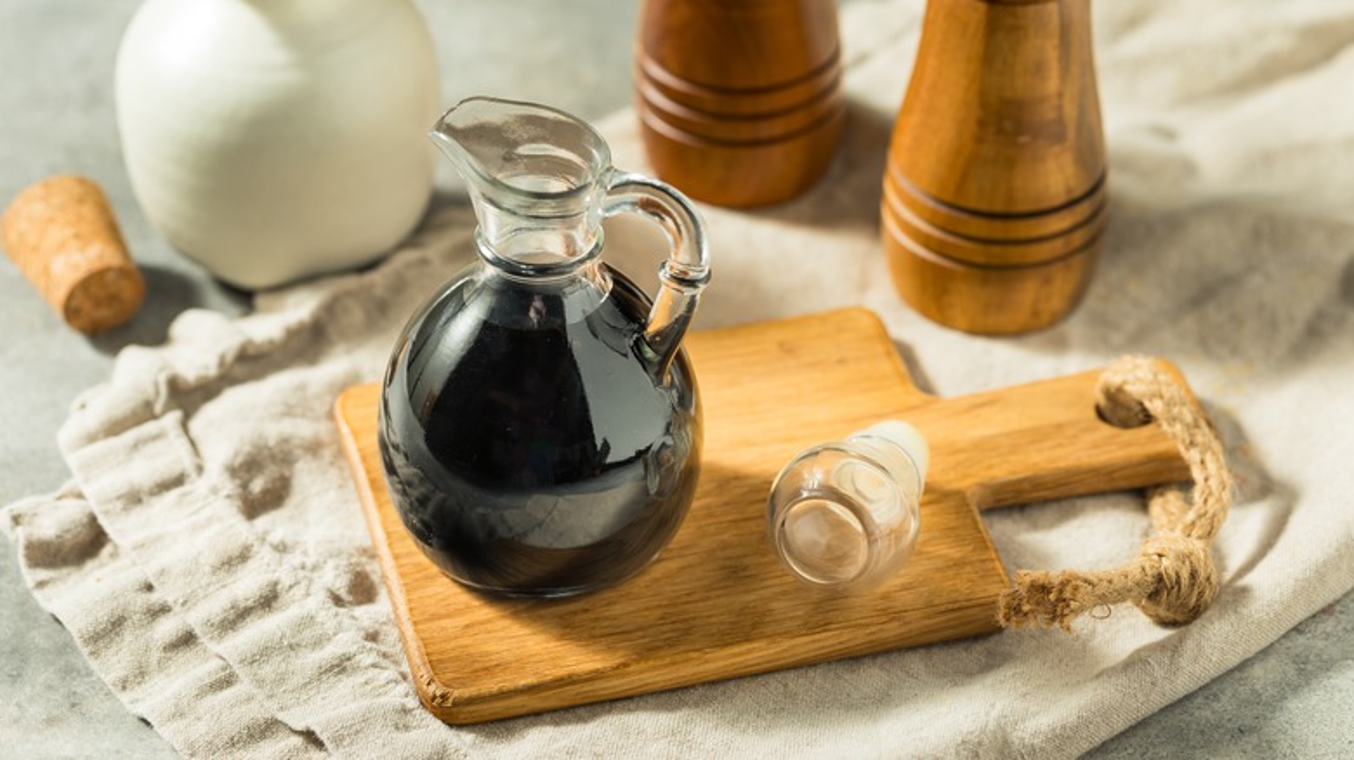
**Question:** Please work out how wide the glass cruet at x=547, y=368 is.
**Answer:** 8.6 cm

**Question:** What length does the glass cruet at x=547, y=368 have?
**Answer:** 13.8 cm

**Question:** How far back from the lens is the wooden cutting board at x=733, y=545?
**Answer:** 78.8 cm

